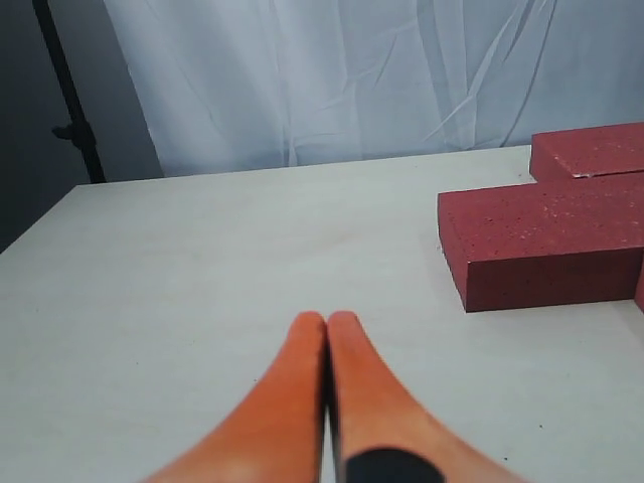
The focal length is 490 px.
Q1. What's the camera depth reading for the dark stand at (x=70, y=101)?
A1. 69.2cm

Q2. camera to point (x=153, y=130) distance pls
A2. 70.9cm

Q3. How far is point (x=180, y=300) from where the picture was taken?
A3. 46.4cm

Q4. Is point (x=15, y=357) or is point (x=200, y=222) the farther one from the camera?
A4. point (x=200, y=222)

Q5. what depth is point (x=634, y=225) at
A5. 39.6cm

